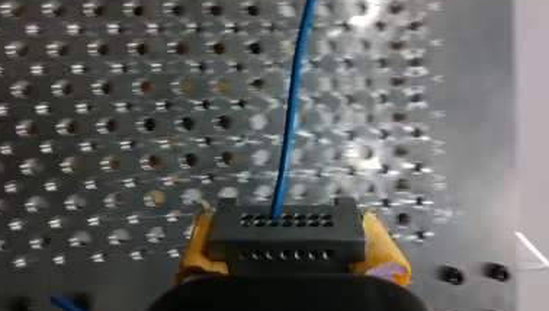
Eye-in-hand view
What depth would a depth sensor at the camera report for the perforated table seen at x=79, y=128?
0.231 m
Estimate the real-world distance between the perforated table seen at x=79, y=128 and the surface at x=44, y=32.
0.051 m
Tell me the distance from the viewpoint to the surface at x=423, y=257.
0.256 m
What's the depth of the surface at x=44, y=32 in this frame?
0.227 m
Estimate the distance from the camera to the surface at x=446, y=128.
0.254 m
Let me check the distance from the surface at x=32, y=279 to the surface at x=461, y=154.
0.247 m
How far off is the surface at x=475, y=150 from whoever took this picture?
0.256 m
